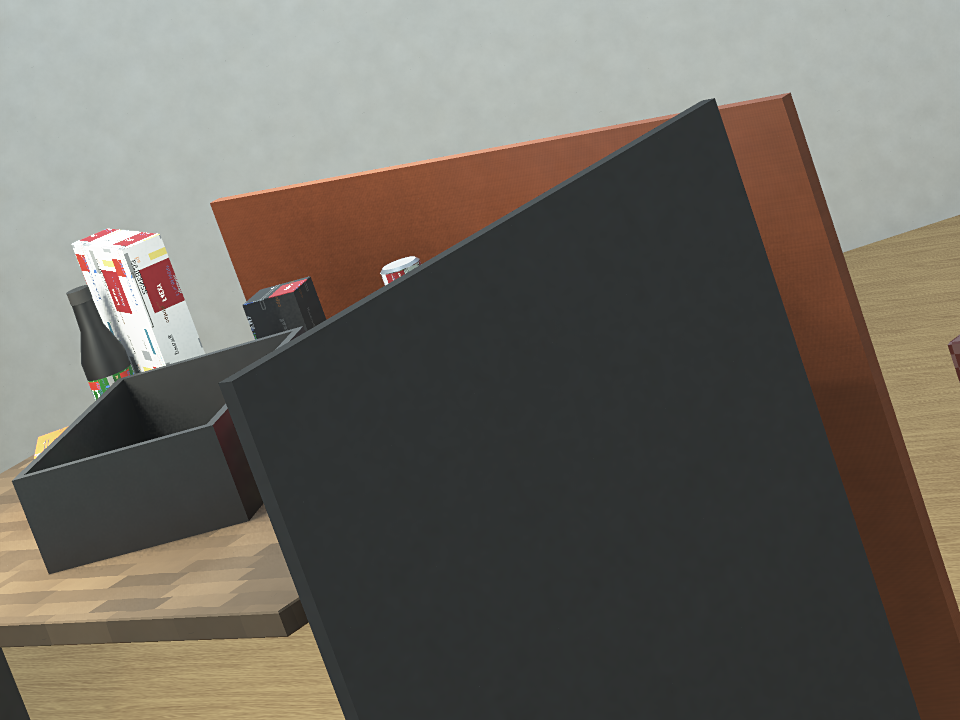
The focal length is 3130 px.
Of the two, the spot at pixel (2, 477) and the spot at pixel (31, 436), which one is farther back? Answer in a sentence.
For the spot at pixel (2, 477) versus the spot at pixel (31, 436), the deeper object is the spot at pixel (31, 436).

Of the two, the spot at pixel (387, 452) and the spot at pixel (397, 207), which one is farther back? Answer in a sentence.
For the spot at pixel (387, 452) versus the spot at pixel (397, 207), the deeper object is the spot at pixel (397, 207).

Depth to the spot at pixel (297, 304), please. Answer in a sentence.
From the lens, the spot at pixel (297, 304) is about 4.09 m away.

